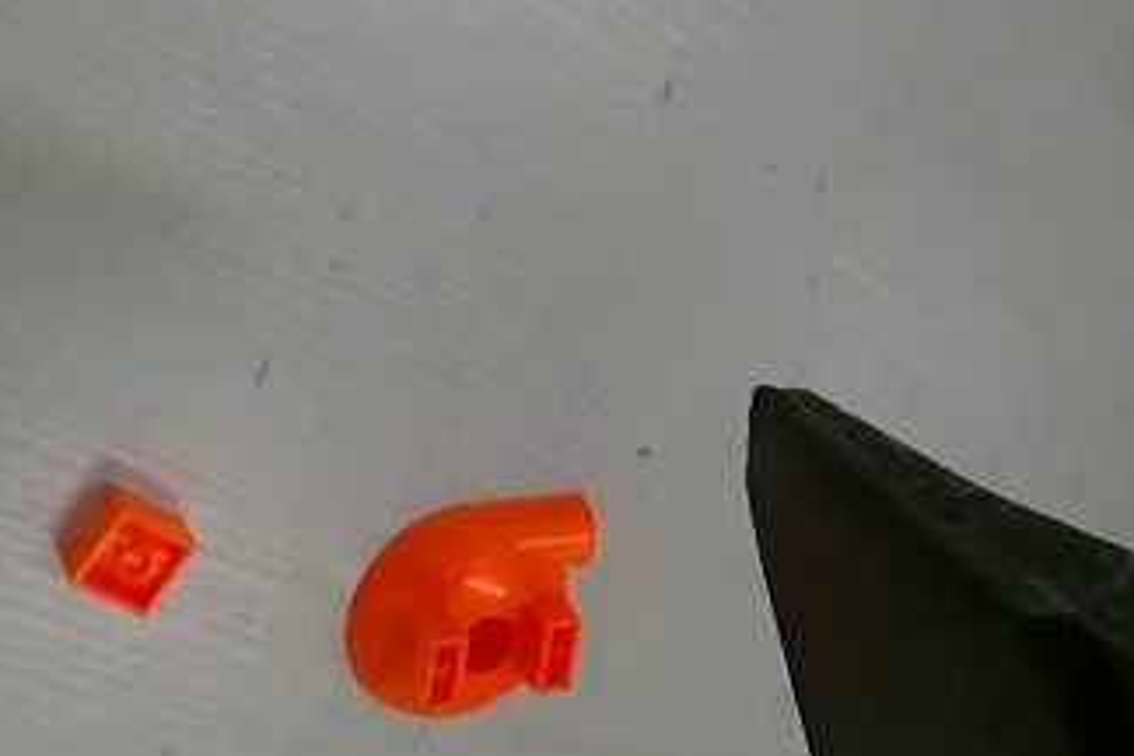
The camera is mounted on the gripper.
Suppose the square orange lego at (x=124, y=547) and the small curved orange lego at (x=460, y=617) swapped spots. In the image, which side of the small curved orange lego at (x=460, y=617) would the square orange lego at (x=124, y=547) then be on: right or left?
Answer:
Right.
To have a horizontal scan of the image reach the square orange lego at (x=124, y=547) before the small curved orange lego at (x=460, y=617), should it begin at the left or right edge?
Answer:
Left.
